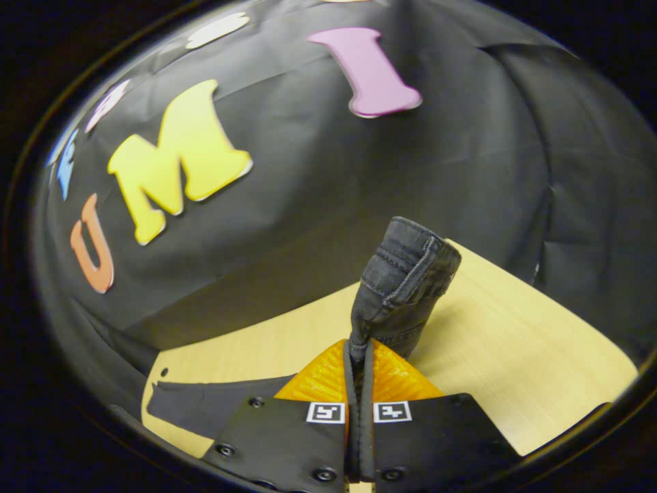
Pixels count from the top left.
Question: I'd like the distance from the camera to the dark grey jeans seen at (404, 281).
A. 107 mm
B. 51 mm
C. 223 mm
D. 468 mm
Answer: A. 107 mm

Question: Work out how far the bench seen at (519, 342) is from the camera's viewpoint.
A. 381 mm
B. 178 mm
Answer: B. 178 mm

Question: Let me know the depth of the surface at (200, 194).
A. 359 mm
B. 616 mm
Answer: A. 359 mm

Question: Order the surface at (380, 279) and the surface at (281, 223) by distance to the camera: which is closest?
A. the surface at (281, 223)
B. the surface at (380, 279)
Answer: B. the surface at (380, 279)

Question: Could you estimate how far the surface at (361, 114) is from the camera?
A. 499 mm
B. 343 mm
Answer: B. 343 mm

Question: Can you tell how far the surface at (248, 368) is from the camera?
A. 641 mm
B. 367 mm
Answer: B. 367 mm

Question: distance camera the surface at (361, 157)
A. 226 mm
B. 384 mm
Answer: B. 384 mm

